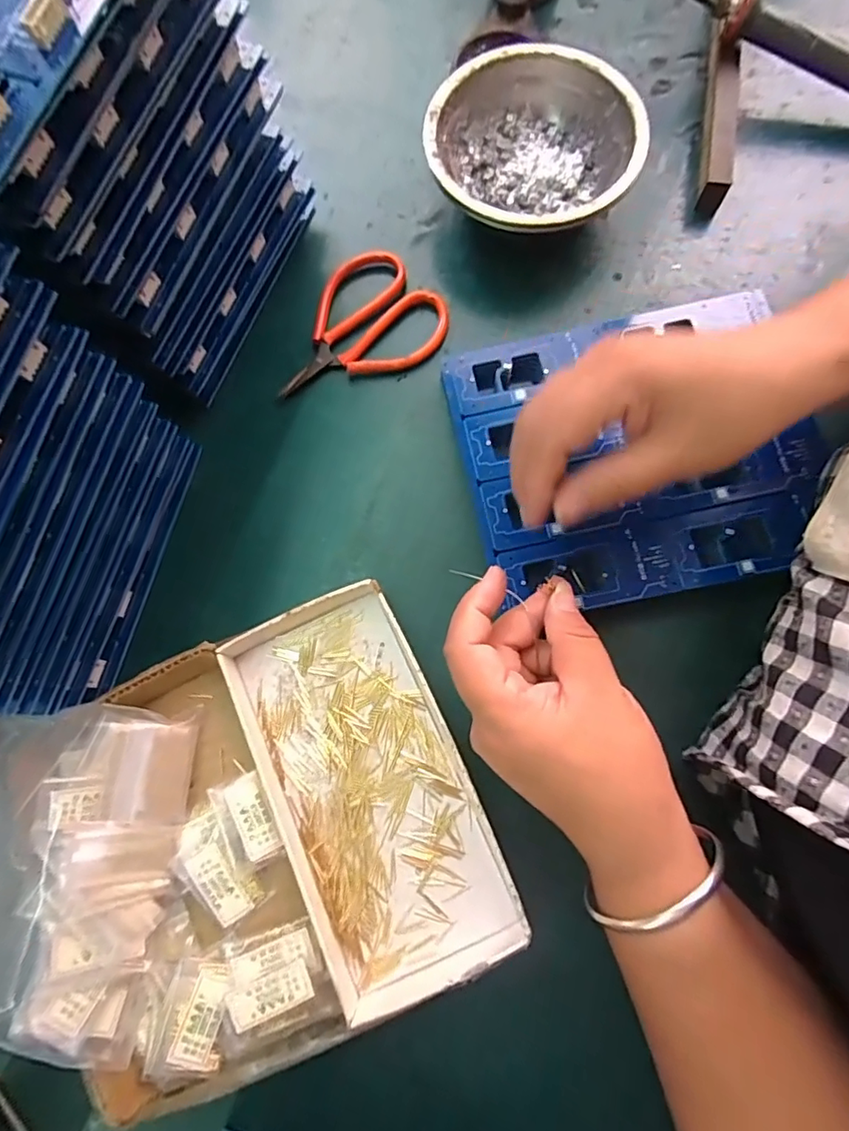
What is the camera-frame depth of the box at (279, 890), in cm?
27.4
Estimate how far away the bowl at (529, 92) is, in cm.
35.1
